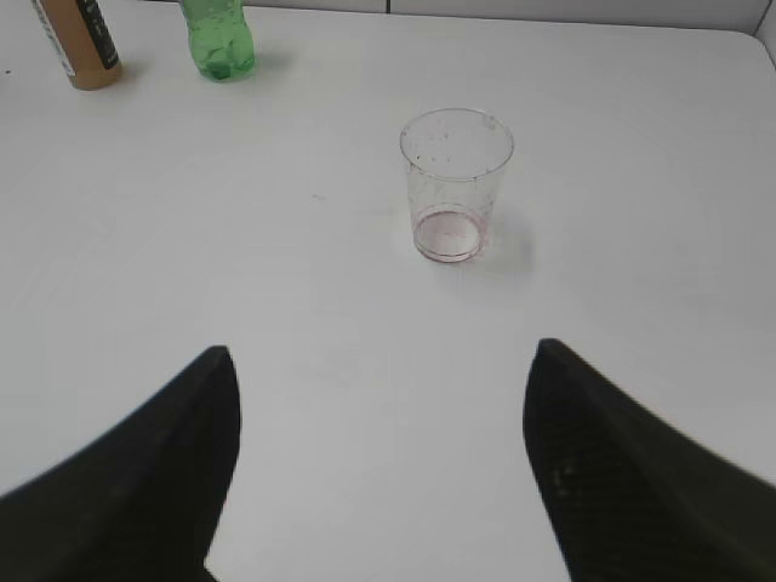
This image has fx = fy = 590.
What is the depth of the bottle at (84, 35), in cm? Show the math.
Actual size ≈ 4.8 cm
Opposite edges: (55, 49), (104, 26)
Size in pixels = √((104 - 55)² + (49 - 26)²) = 54 px
Depth = focal length × actual size / size in pixels = 590 × 4.8 / 54 = 52.4 cm
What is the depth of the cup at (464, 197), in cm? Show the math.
Actual size ≈ 10.5 cm
Opposite edges: (452, 107), (472, 255)
Size in pixels = √((472 - 452)² + (255 - 107)²) = 149 px
Depth = focal length × actual size / size in pixels = 590 × 10.5 / 149 = 41.6 cm
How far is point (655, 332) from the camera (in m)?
0.393
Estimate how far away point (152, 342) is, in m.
0.398
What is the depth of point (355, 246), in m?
0.445
